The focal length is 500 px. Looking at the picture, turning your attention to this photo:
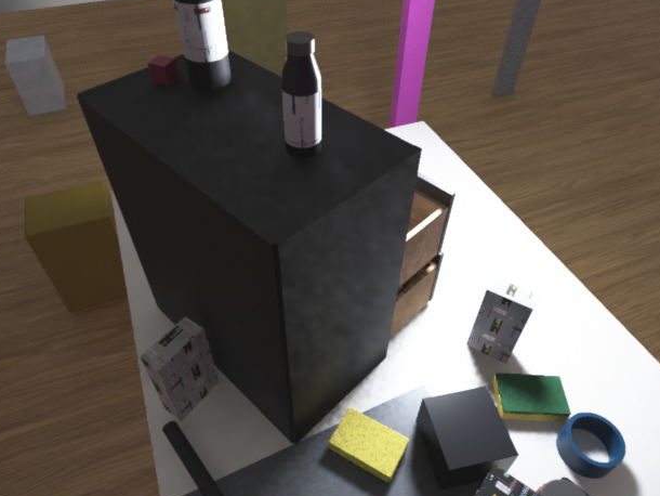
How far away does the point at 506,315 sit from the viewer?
87.4cm

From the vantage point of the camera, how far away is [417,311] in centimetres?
101.3

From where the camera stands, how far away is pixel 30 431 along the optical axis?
1.621 meters

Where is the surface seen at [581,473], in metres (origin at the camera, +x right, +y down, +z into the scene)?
(0.406, 0.364, 0.808)

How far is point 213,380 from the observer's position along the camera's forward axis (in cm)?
90.2

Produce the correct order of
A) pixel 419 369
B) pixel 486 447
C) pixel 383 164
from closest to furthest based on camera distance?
pixel 383 164, pixel 486 447, pixel 419 369

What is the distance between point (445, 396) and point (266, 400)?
289 mm

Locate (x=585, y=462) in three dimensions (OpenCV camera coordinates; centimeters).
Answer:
(40.1, 33.6, 78.5)

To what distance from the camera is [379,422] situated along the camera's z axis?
34.16 inches

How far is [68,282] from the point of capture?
1841 millimetres

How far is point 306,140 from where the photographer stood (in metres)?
0.583

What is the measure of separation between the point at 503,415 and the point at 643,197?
2109 millimetres

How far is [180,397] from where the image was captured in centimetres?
83.0

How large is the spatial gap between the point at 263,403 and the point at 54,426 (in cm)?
116.7

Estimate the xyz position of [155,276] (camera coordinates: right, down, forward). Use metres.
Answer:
(-0.318, 0.052, 0.913)

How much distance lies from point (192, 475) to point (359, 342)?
0.334 metres

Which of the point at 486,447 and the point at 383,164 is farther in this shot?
the point at 486,447

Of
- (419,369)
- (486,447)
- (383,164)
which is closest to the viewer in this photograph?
(383,164)

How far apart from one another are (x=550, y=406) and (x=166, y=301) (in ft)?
2.353

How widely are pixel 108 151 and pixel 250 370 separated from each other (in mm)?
389

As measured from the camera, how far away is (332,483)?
79.6cm

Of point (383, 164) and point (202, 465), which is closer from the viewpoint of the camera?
point (383, 164)
